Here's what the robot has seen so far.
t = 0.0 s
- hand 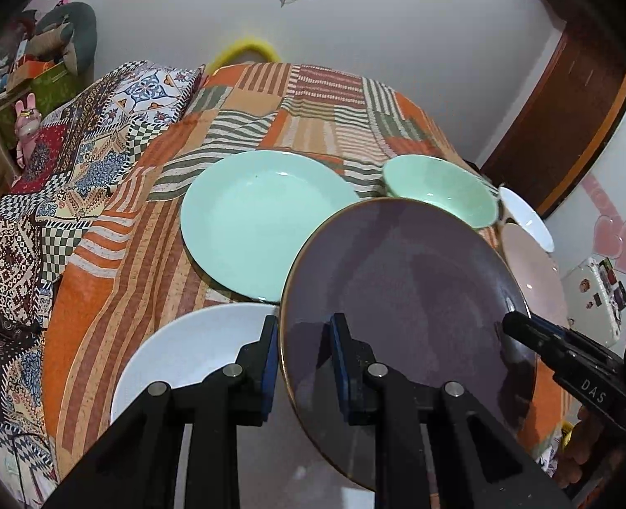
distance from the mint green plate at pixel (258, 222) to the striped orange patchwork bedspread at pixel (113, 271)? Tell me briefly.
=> 16.6 centimetres
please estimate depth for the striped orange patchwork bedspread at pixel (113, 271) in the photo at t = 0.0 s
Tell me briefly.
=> It's roughly 20.5 centimetres from the lens.
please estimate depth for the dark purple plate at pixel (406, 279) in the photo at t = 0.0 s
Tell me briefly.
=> Depth: 15.1 centimetres.
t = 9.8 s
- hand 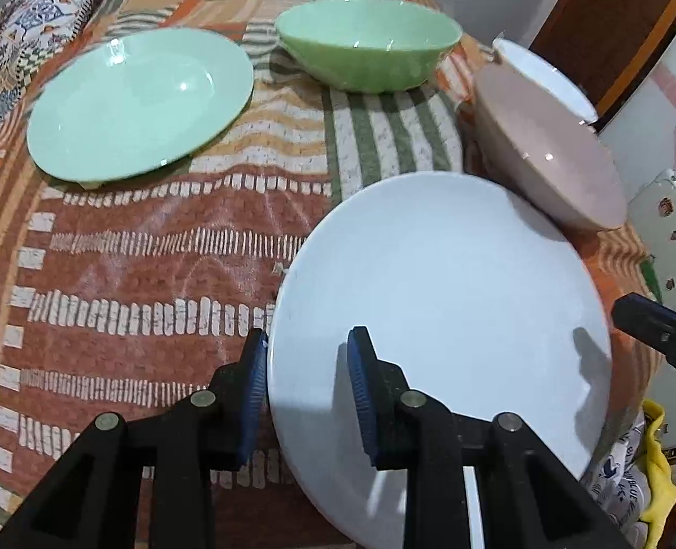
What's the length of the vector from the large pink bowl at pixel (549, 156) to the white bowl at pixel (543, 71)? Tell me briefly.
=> Looks like 18.0 centimetres.
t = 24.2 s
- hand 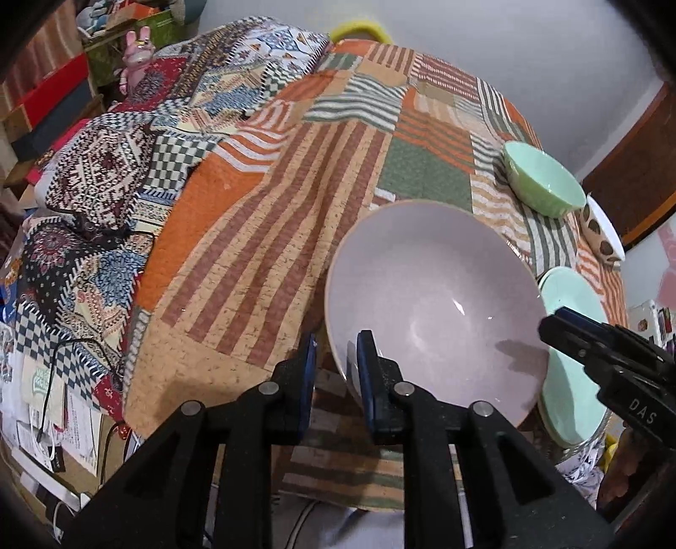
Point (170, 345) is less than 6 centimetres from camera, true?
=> no
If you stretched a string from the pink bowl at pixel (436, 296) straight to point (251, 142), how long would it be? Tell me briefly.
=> approx 27.1 centimetres
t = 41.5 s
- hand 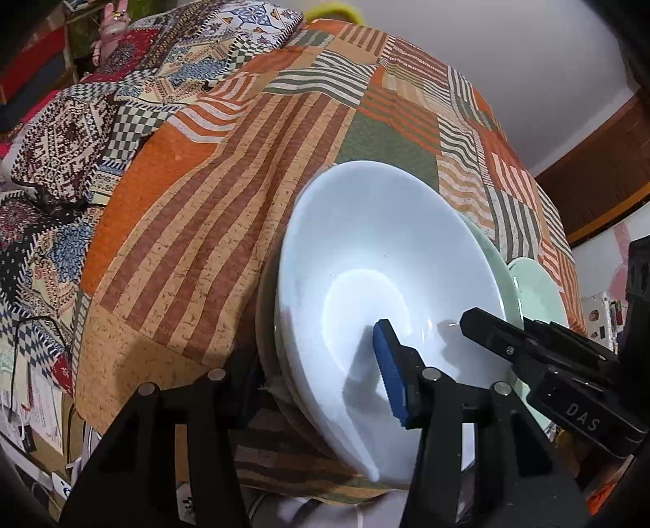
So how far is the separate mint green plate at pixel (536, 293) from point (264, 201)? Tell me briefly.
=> I get 29.7 centimetres.
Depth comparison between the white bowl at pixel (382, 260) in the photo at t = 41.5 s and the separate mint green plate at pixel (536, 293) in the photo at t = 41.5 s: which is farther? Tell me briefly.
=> The separate mint green plate, it's more distant.
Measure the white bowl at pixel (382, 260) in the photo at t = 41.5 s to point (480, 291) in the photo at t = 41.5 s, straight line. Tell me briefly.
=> It's about 6.9 centimetres.
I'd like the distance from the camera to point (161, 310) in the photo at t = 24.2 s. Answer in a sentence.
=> Point (161, 310) in the photo at t = 24.2 s sits about 15.0 centimetres away.
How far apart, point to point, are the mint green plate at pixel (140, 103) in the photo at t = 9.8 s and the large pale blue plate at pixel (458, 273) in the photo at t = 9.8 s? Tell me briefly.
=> About 24.2 centimetres, straight-line.
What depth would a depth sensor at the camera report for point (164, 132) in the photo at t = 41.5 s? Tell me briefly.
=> Maybe 19.1 centimetres.
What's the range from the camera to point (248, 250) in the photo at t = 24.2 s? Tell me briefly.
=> I'd say 19.3 centimetres.
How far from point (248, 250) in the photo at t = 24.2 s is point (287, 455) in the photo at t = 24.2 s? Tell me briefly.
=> I'd say 14.7 centimetres.
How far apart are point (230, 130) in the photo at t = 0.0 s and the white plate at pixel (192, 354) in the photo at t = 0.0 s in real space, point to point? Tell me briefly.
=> It's about 36.7 centimetres.
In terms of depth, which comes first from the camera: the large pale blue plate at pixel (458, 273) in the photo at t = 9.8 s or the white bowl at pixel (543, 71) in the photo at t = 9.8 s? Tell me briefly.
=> The large pale blue plate, it seems.
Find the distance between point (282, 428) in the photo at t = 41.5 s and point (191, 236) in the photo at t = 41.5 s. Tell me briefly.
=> The distance is about 13.4 centimetres.
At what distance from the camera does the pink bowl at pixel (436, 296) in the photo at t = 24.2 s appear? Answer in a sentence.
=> The pink bowl at pixel (436, 296) in the photo at t = 24.2 s sits about 16.6 centimetres away.
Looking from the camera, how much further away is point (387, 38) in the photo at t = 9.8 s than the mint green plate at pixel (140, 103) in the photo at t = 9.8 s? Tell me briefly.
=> I'd say 5.6 centimetres.
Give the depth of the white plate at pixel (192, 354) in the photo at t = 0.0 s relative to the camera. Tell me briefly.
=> Somewhere near 15.2 centimetres.
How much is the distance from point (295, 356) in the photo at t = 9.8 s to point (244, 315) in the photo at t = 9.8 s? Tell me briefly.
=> Around 4.3 centimetres.
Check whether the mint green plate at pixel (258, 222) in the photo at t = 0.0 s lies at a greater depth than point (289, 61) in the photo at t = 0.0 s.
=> no
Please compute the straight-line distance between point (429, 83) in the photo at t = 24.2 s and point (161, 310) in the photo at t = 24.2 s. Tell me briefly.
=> They're about 70.2 centimetres apart.
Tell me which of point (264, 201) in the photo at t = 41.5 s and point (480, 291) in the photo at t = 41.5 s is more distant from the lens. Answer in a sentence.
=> It would be point (264, 201) in the photo at t = 41.5 s.
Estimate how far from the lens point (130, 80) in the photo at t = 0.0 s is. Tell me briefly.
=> Its depth is about 37.8 centimetres.
